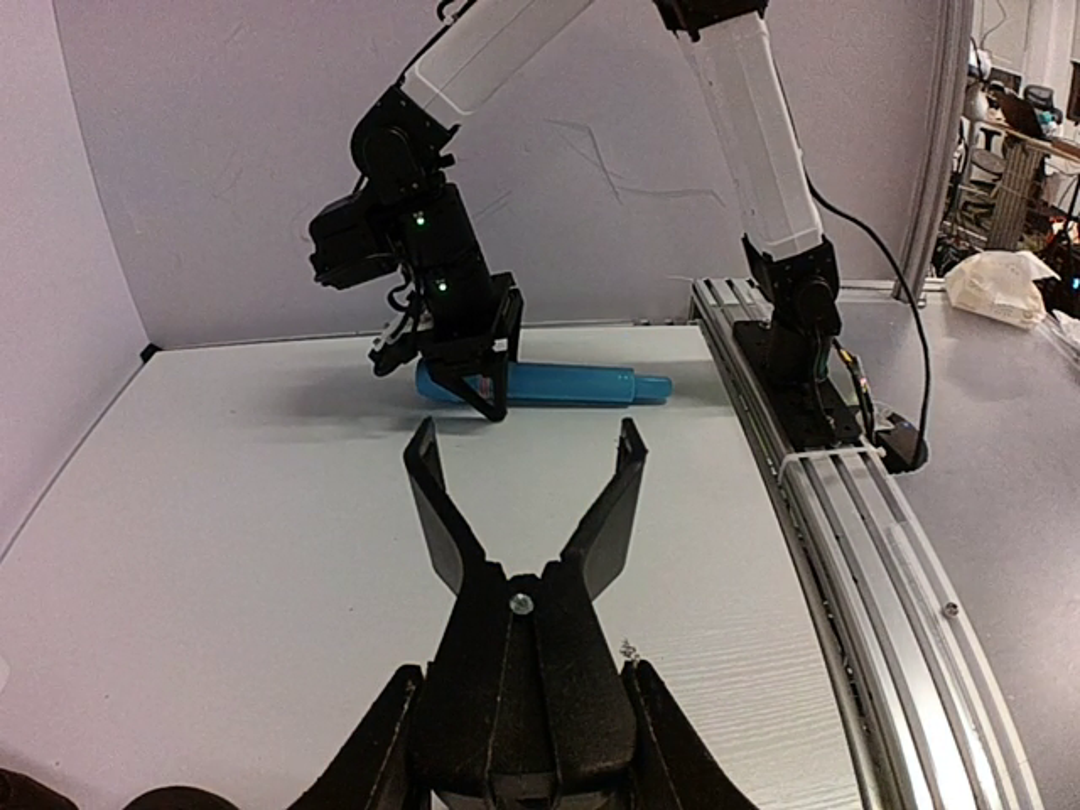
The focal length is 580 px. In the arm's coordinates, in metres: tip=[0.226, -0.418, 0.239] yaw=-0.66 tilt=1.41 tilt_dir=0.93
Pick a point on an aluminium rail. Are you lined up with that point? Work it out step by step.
Aluminium rail: pixel (844, 507)
Going straight down, the gripper lands at: (522, 692)
Offset right in the image ≈ 0.230 m
Offset up in the image ≈ 0.228 m
Image right, in the arm's axes = (cos(yaw), sin(yaw)) = (cos(-0.66), sin(-0.66)) = (0.790, -0.613)
Image up, in the arm's axes = (-sin(yaw), cos(yaw)) = (0.613, 0.790)
Move = offset right × image right + offset up × image up = 0.230 × (0.790, -0.613) + 0.228 × (0.613, 0.790) = (0.321, 0.039) m
New position = tip + move = (0.226, -0.418) + (0.321, 0.039) = (0.547, -0.379) m
Length of the move = √(0.321² + 0.039²) = 0.323 m
Lined up (within 0.02 m)? 0.323 ≥ 0.02, so no
